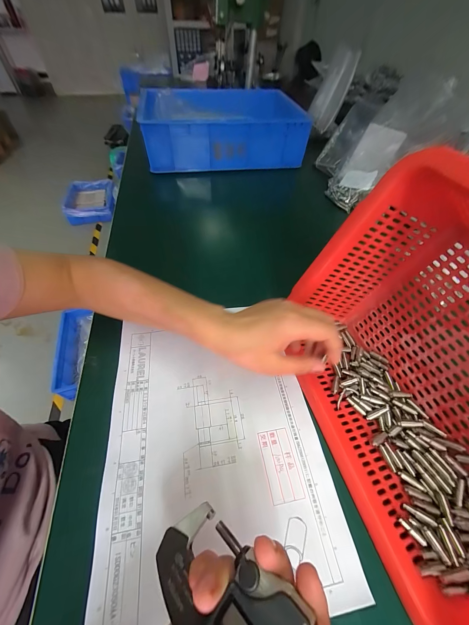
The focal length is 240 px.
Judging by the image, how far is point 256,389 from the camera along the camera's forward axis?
28.3 cm

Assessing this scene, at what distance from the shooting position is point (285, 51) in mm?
1025

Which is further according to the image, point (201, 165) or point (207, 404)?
point (201, 165)

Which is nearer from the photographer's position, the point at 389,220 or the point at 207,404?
the point at 389,220

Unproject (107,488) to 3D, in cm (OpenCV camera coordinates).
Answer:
(-11.5, 15.9, 21.8)

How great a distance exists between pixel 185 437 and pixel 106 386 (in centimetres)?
11.9

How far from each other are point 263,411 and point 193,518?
12.1cm

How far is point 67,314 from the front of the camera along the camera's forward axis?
1.044 metres

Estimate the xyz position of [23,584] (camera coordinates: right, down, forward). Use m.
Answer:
(-0.204, 0.263, 0.234)

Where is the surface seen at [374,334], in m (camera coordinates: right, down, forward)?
(0.175, 0.028, 0.302)

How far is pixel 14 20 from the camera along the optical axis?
5.132ft

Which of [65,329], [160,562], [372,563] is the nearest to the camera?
[160,562]

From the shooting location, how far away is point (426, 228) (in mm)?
236

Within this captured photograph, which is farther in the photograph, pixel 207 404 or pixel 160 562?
pixel 207 404

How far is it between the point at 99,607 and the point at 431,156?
40.7 cm

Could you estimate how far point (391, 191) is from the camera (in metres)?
0.207

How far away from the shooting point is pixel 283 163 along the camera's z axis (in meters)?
0.617

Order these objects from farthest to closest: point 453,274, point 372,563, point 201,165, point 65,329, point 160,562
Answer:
point 65,329, point 201,165, point 453,274, point 372,563, point 160,562

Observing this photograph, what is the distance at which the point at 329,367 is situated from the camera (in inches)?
11.49

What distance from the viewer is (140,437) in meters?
0.247

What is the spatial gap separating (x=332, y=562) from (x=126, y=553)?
16.7 centimetres

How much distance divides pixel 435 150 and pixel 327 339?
15.9 centimetres

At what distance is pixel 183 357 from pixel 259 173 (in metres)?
0.544
